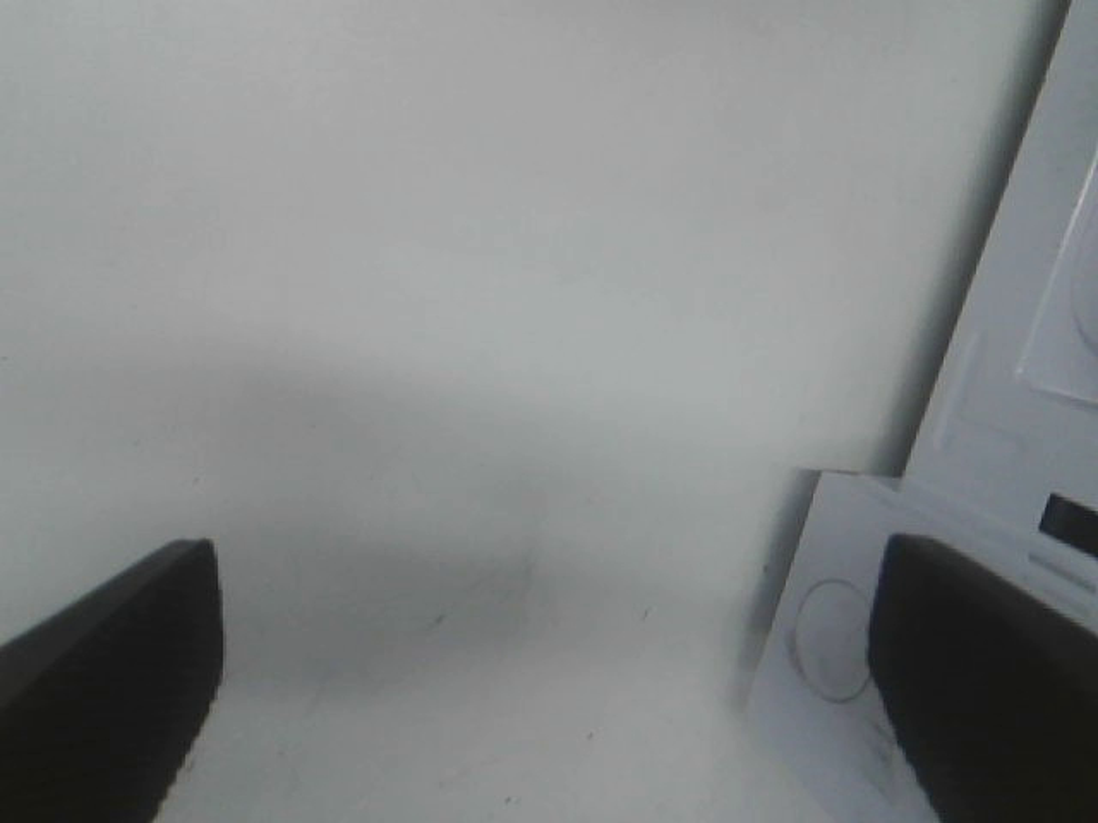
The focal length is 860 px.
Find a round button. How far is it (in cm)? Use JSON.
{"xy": [832, 618], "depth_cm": 28.0}
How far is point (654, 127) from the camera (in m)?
0.265
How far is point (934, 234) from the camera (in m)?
0.308
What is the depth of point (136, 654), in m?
0.096
